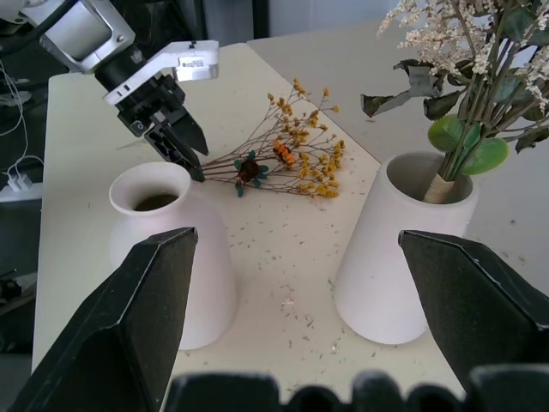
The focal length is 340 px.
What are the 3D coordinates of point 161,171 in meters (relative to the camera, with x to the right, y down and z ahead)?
(-0.069, -0.022, 0.217)

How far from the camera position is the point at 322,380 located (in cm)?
25.3

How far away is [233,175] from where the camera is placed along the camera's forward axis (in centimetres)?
42.6

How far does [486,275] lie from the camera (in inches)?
2.67

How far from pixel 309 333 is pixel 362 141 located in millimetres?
294

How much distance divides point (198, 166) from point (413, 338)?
0.865 feet

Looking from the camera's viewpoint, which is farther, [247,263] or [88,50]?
[247,263]

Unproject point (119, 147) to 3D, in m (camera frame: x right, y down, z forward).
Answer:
(-0.211, -0.082, 0.474)

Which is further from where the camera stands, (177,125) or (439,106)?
(177,125)

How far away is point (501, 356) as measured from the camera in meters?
0.064

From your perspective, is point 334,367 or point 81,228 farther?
point 81,228

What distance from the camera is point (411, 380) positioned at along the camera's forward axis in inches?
9.91

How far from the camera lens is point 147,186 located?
21.7 cm

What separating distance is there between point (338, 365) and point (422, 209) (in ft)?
0.482

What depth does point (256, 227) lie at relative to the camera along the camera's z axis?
366 millimetres

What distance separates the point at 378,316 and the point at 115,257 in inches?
7.39

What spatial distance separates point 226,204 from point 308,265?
0.399ft

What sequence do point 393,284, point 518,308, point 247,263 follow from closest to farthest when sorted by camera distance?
point 518,308, point 393,284, point 247,263

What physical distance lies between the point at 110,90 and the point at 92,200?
149 millimetres

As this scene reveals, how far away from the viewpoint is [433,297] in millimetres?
86

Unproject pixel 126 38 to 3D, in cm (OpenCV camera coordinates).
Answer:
(-11.8, -13.8, 27.6)

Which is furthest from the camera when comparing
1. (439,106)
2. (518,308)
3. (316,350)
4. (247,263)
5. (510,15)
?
(247,263)

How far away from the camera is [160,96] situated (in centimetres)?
31.3
